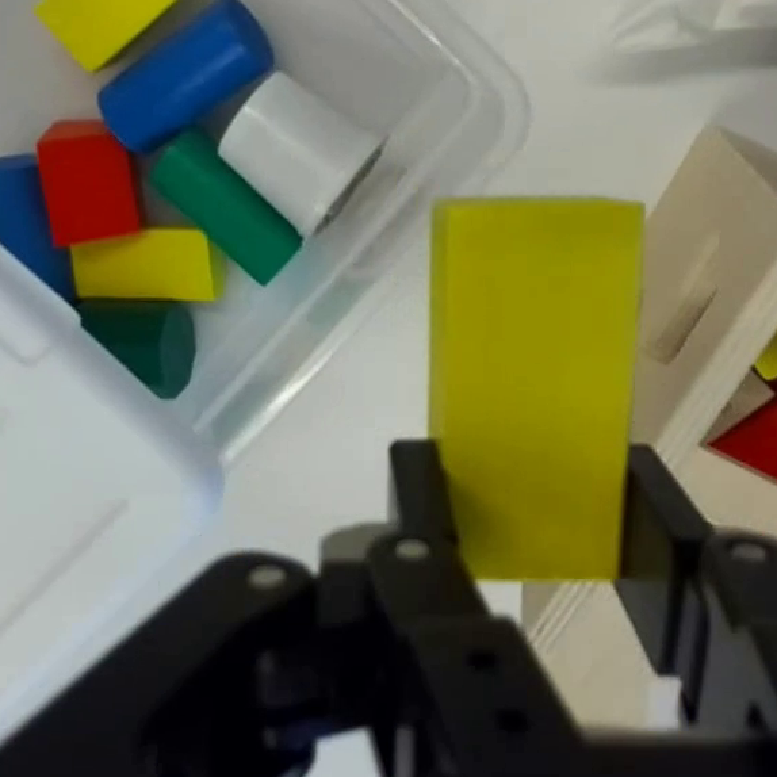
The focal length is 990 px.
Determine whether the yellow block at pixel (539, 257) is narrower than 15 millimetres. no
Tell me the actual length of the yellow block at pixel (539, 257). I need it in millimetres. 59 millimetres or so.
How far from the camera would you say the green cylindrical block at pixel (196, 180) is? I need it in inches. Estimated at 14.9 inches.
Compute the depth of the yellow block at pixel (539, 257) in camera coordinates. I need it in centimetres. That's 14.9 centimetres.
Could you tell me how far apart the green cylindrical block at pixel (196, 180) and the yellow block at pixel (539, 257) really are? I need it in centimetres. About 25.3 centimetres, straight-line.
